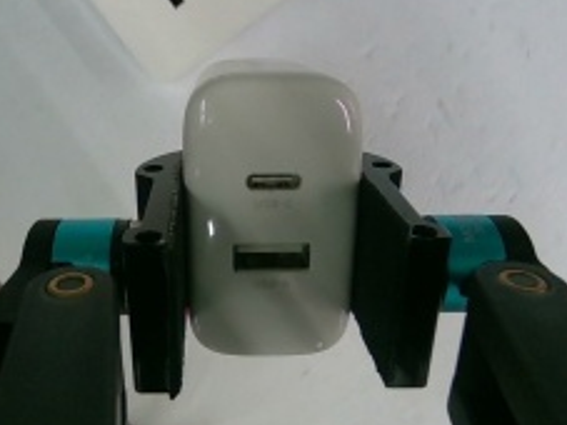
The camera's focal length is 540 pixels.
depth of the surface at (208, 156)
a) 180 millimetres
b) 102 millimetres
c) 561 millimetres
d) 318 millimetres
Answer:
b)
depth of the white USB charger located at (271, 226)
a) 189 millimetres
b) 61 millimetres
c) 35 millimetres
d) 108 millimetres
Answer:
d)
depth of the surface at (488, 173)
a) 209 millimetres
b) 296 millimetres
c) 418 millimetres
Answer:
b)
